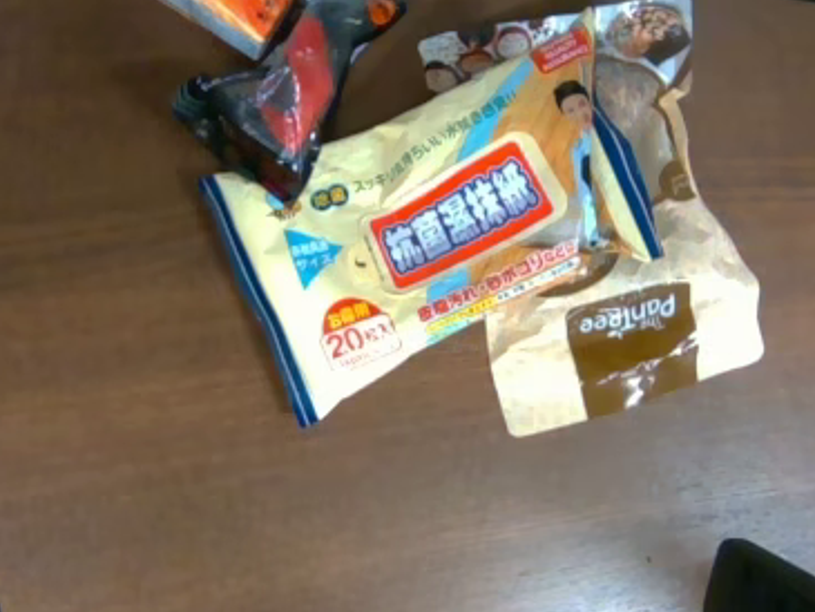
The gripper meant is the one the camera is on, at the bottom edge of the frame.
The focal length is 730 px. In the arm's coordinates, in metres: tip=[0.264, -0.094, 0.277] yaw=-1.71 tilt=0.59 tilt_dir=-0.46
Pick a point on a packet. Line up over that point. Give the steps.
Packet: pixel (427, 233)
Going straight down, the gripper lands at: (240, 445)
Offset right in the image ≈ 0.087 m
Offset up in the image ≈ 0.106 m
Image right, in the arm's axes = (cos(yaw), sin(yaw)) = (cos(-1.71), sin(-1.71)) = (-0.139, -0.990)
Image up, in the arm's axes = (-sin(yaw), cos(yaw)) = (0.990, -0.139)
Move = offset right · image right + offset up · image up = 0.087 · (-0.139, -0.990) + 0.106 · (0.990, -0.139) = (0.093, -0.101) m
Target = tip + move = (0.264, -0.094) + (0.093, -0.101) = (0.357, -0.195) m
Distance to move = √(0.093² + (-0.101)²) = 0.137 m
Lined up to begin with (within 0.02 m)? 0.137 ≥ 0.02, so no
